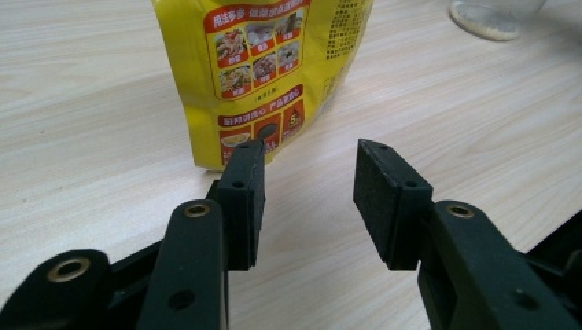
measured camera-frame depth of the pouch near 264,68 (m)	0.14
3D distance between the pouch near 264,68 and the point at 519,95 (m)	0.26
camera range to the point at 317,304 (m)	0.15
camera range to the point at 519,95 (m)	0.27
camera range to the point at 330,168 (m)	0.19
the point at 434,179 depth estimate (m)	0.20
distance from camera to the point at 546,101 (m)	0.27
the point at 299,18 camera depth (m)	0.13
